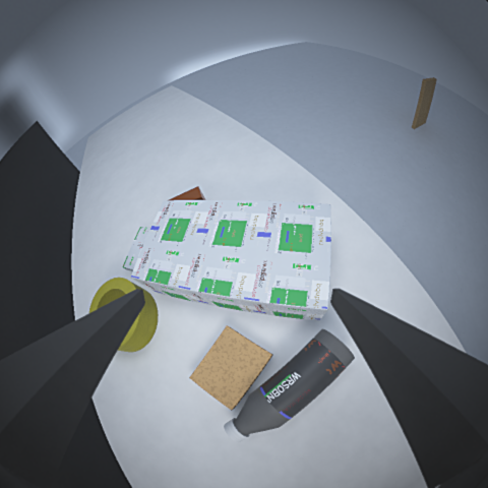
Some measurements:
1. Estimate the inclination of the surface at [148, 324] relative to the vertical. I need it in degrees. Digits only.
0
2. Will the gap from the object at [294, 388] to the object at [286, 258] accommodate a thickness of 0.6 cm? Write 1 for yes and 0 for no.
1
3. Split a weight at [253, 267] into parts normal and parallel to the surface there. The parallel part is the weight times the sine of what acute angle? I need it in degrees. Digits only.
0
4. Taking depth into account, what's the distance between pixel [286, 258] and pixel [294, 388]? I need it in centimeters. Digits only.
13.9
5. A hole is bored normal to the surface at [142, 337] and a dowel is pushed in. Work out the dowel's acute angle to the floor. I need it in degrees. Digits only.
0
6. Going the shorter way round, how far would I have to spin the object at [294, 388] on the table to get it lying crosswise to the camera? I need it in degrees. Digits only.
41
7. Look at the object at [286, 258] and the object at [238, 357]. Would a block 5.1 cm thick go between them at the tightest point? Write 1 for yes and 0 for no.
0
